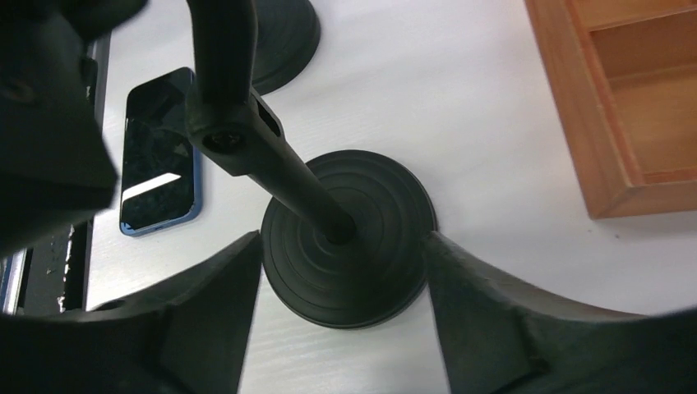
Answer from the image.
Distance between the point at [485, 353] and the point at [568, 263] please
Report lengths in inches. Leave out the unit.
5
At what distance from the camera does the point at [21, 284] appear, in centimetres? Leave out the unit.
29
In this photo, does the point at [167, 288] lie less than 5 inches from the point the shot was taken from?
Yep.
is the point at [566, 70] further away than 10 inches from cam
Nope.
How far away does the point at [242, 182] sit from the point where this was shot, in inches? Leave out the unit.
11
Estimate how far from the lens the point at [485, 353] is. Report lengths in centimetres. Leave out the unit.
8
